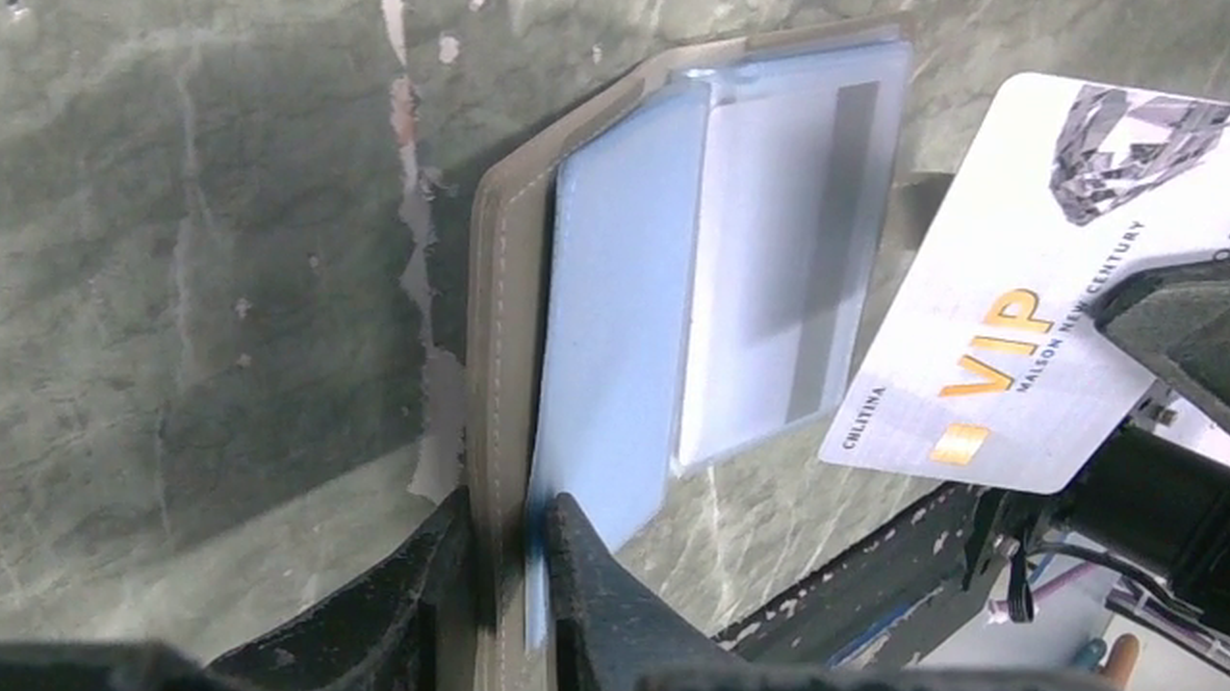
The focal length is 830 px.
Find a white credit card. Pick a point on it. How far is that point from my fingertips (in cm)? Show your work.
Where the fingertips would meet: pixel (512, 503), depth: about 14.9 cm
White credit card: pixel (1117, 179), depth: about 13.0 cm
Forward = object depth - fingertip depth = 13.0 - 14.9 = -1.9 cm
Right of the fingertips: about 9.6 cm
Down from the fingertips: about -5.3 cm
Distance = sqrt(forward^2 + right^2 + down^2) = sqrt((-1.9)^2 + 9.6^2 + (-5.3)^2) = 11.1 cm
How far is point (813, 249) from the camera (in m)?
0.20
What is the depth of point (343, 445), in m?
0.15
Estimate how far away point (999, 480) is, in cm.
18.2
